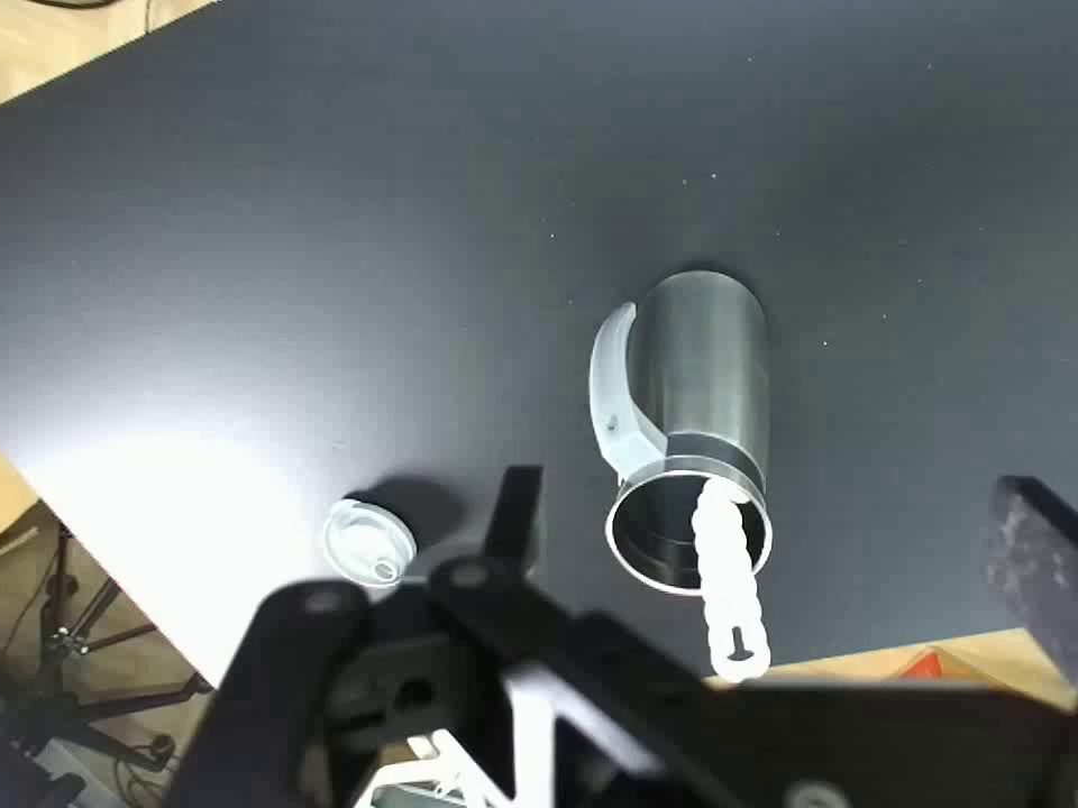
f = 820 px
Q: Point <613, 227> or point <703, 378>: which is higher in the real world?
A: point <703, 378>
